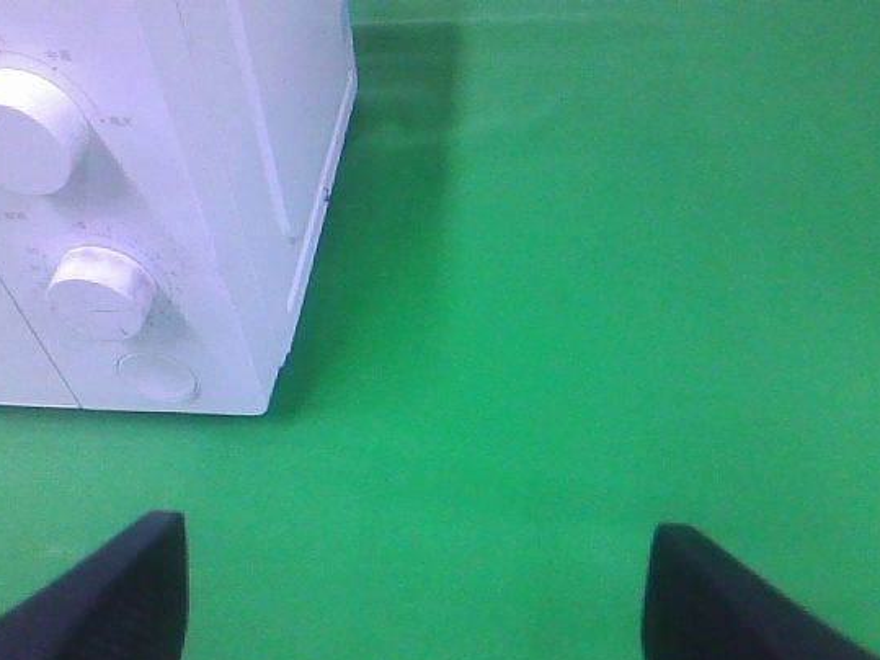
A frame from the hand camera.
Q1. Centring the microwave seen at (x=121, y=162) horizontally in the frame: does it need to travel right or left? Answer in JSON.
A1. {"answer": "right"}

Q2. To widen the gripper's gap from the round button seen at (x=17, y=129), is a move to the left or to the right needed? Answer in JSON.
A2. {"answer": "right"}

